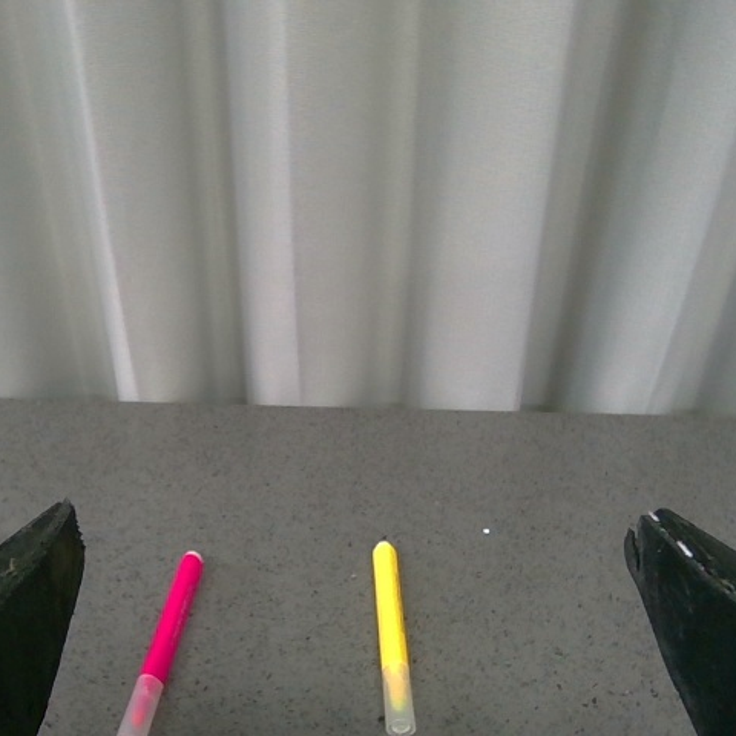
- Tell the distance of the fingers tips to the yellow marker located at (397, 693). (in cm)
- 29.8 cm
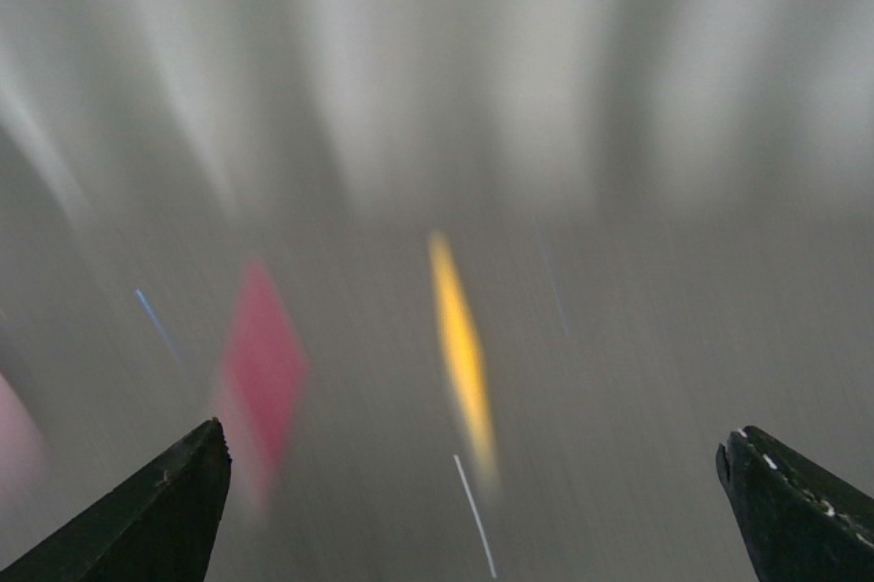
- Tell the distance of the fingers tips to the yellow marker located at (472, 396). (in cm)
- 30.7 cm
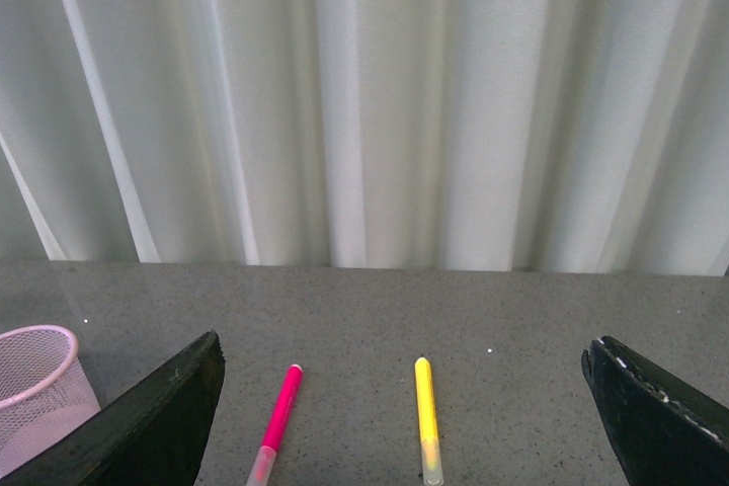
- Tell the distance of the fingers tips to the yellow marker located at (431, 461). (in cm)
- 29.6 cm
